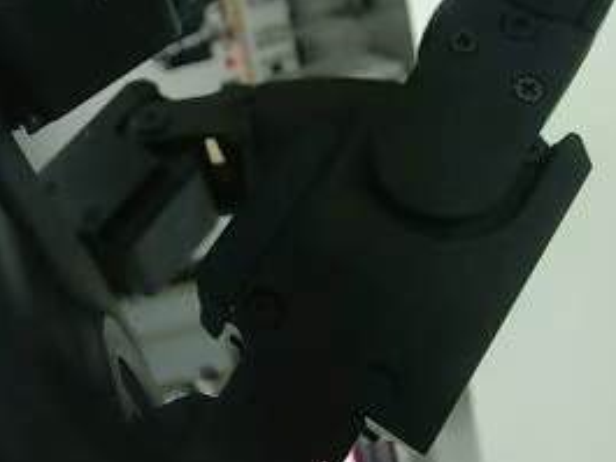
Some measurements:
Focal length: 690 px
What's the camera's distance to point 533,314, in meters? Depth: 0.529 meters.
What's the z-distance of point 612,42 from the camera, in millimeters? About 338 millimeters from the camera.
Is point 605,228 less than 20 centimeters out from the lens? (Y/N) N
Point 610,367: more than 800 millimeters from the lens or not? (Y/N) N
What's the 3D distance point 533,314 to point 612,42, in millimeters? That's roughly 238 millimeters.
